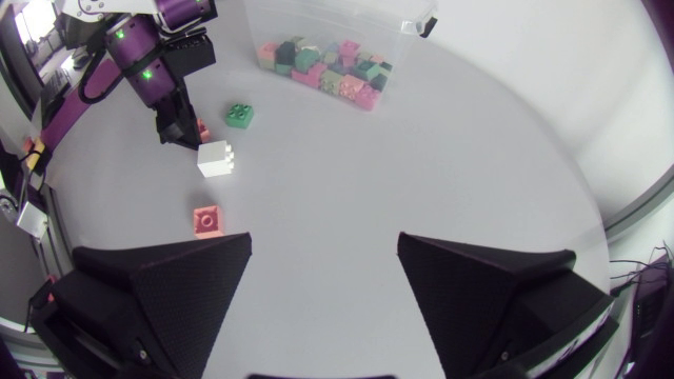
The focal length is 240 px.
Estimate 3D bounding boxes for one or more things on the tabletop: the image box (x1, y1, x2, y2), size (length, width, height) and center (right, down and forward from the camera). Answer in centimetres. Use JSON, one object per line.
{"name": "white toy brick", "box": [197, 141, 234, 178], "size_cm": [4.7, 3.4, 3.1], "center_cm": [-15.2, -3.6, 28.0]}

